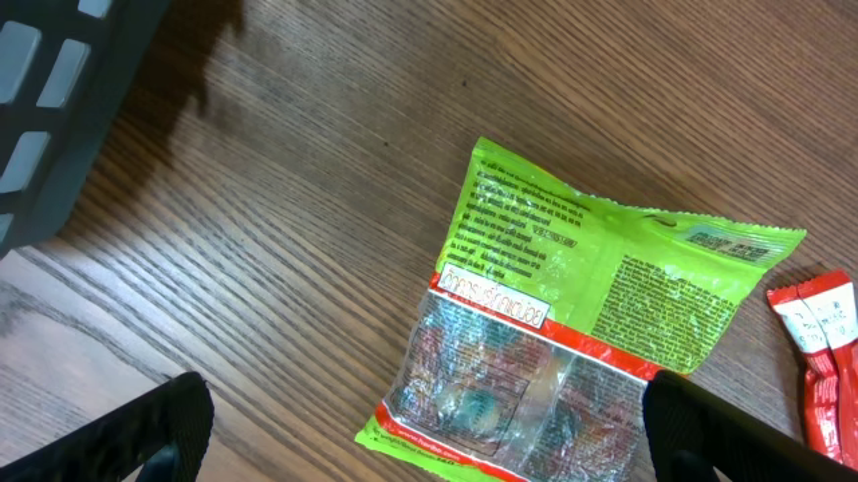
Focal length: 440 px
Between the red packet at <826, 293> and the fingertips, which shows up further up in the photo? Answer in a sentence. In the photo, the red packet at <826, 293> appears further up.
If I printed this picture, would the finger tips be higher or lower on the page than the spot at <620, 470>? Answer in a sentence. The finger tips are higher in the picture.
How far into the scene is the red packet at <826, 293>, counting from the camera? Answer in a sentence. Seen from the camera, the red packet at <826, 293> lies at a depth of 20.3 cm.
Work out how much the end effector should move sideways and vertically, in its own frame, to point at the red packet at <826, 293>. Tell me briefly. You'd move 18.7 cm to the right and 3.9 cm down.
